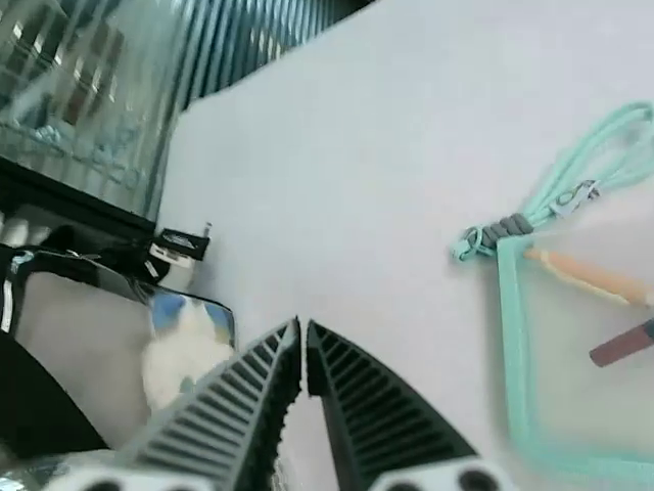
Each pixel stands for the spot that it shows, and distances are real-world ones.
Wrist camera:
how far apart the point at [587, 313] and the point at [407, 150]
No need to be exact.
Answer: 18 cm
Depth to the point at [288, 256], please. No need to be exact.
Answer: 42 cm
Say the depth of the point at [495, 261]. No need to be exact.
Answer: 29 cm
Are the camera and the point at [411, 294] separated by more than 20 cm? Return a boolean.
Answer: true
